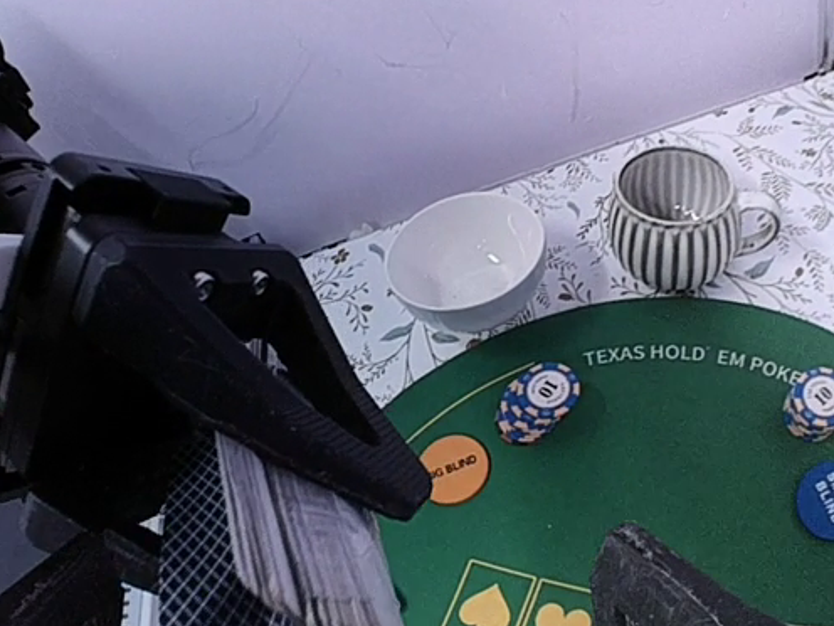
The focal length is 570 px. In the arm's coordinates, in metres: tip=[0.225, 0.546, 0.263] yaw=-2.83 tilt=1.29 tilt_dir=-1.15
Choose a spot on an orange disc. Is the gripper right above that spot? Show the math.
Orange disc: at (456, 461)
Where the gripper would land: (356, 568)
Offset right in the picture ≈ -0.022 m, ignoring height (the point only appears right of the landing spot because of the viewpoint)
Offset up in the picture ≈ 0.147 m
Picture right, in the arm's axes = (cos(yaw), sin(yaw)) = (cos(-2.83), sin(-2.83)) = (-0.952, -0.307)
Picture up, in the arm's axes = (-sin(yaw), cos(yaw)) = (0.307, -0.952)
Move = offset right × picture right + offset up × picture up = -0.022 × (-0.952, -0.307) + 0.147 × (0.307, -0.952) = (0.066, -0.133) m
New position = tip + move = (0.225, 0.546) + (0.066, -0.133) = (0.291, 0.413) m
Distance to move = √(0.066² + (-0.133)²) = 0.148 m
Lined up (within 0.02 m)? 0.148 ≥ 0.02, so no
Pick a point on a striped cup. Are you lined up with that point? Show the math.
Striped cup: at (673, 201)
Where the gripper would land: (356, 568)
Offset right in the picture ≈ 0.184 m
Offset up in the picture ≈ 0.286 m
Picture right, in the arm's axes = (cos(yaw), sin(yaw)) = (cos(-2.83), sin(-2.83)) = (-0.952, -0.307)
Picture up, in the arm's axes = (-sin(yaw), cos(yaw)) = (0.307, -0.952)
Move = offset right × picture right + offset up × picture up = 0.184 × (-0.952, -0.307) + 0.286 × (0.307, -0.952) = (-0.087, -0.329) m
New position = tip + move = (0.225, 0.546) + (-0.087, -0.329) = (0.138, 0.217) m
Distance to move = √((-0.087)² + (-0.329)²) = 0.340 m
Lined up (within 0.02 m)? 0.340 ≥ 0.02, so no
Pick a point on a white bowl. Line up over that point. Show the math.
White bowl: at (464, 265)
Where the gripper would land: (356, 568)
Offset right in the picture ≈ 0.012 m
Offset up in the picture ≈ 0.298 m
Picture right, in the arm's axes = (cos(yaw), sin(yaw)) = (cos(-2.83), sin(-2.83)) = (-0.952, -0.307)
Picture up, in the arm's axes = (-sin(yaw), cos(yaw)) = (0.307, -0.952)
Move = offset right × picture right + offset up × picture up = 0.012 × (-0.952, -0.307) + 0.298 × (0.307, -0.952) = (0.080, -0.287) m
New position = tip + move = (0.225, 0.546) + (0.080, -0.287) = (0.305, 0.259) m
Distance to move = √(0.080² + (-0.287)²) = 0.298 m
Lined up before moving (within 0.02 m)? 0.298 ≥ 0.02, so no
